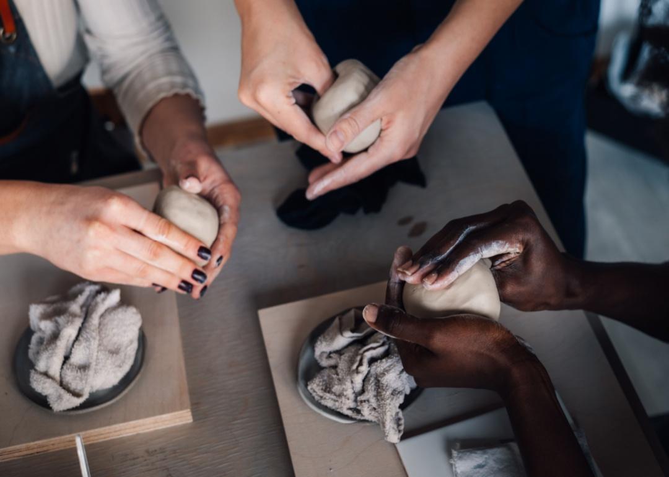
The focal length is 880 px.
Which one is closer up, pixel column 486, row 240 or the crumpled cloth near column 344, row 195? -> Pixel column 486, row 240 is closer to the camera.
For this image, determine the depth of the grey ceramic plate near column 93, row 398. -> About 36.4in from the camera.
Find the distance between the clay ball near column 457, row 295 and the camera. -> The depth is 34.6in.
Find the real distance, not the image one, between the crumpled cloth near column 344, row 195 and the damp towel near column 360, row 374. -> Somewhere around 10.1in.
